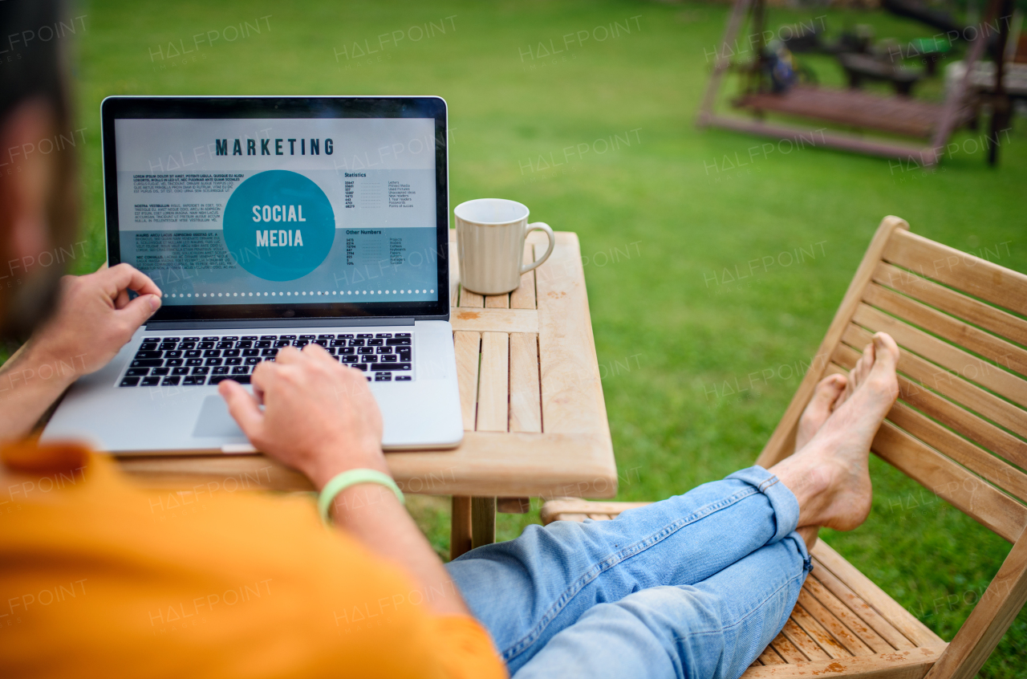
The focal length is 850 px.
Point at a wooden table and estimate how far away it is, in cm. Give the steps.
Location: (499, 408)
Opposite edges: (150, 486), (598, 367)
Span in pixels = √((598 − 150)² + (486 − 367)²) = 464 px
True span ≈ 41.2 cm
Depth = focal length × true span / span in pixels = 850 × 41.2 / 464 = 75.5 cm
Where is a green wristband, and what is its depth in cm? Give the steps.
Location: (352, 481)
Opposite edges: (318, 498), (391, 477)
Span in pixels = √((391 − 318)² + (498 − 477)²) = 76 px
True span ≈ 5.6 cm
Depth = focal length × true span / span in pixels = 850 × 5.6 / 76 = 62.6 cm
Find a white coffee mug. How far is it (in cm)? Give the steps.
Location: (495, 243)
Opposite edges: (491, 294), (498, 198)
Span in pixels = √((498 − 491)² + (294 − 198)²) = 96 px
True span ≈ 10.5 cm
Depth = focal length × true span / span in pixels = 850 × 10.5 / 96 = 93.0 cm
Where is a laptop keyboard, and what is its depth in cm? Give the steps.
Location: (259, 349)
Opposite edges: (129, 363), (413, 347)
Span in pixels = √((413 − 129)² + (363 − 347)²) = 284 px
True span ≈ 26.5 cm
Depth = focal length × true span / span in pixels = 850 × 26.5 / 284 = 79.3 cm
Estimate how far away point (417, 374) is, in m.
0.777
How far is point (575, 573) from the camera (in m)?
0.777
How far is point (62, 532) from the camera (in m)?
0.470
